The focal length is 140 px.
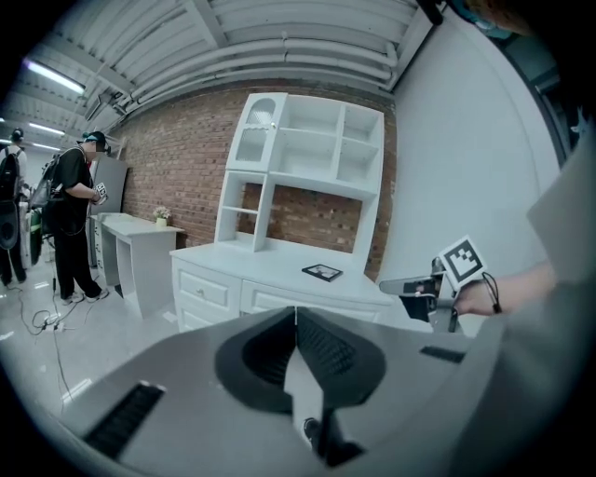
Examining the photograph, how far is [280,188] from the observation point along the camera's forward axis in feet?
3.691

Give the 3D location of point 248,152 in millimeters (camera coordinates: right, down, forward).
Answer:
(-315, -566, 812)

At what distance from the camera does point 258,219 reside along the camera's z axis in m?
0.842

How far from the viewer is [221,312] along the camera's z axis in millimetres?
531

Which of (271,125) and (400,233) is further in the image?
(400,233)

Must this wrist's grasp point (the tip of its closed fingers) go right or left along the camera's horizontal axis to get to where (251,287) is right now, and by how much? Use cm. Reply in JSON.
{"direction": "left", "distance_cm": 17.7}

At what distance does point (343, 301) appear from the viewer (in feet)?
1.601

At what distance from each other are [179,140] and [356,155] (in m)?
1.850

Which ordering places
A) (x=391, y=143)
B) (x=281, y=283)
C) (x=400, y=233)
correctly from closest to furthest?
(x=281, y=283)
(x=400, y=233)
(x=391, y=143)

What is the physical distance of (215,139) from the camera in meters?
1.106

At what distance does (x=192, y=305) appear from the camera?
543 mm

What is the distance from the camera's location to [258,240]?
91.2 centimetres

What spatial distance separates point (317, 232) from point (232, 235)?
68.2 cm

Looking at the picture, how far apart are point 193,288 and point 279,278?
40.6 cm

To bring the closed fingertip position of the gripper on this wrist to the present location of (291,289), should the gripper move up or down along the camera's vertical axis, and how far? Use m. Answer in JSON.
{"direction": "down", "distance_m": 0.134}

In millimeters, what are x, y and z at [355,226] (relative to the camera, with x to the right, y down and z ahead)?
(493, -97, 1121)

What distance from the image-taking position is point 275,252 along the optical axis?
977 millimetres

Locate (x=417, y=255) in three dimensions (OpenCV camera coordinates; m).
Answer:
(0.764, 0.109, 0.722)

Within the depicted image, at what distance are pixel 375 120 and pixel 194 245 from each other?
6.350ft

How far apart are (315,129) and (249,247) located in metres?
1.077

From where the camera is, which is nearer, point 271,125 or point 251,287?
point 251,287

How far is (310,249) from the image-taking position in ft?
3.496

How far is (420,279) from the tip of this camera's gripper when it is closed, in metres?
0.217

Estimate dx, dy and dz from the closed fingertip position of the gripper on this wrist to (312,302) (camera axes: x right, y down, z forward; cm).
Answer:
(5.2, 18.6, 38.6)

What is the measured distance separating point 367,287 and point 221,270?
64.5 centimetres

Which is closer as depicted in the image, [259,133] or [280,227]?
[259,133]

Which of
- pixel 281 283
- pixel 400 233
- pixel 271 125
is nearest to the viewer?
pixel 281 283
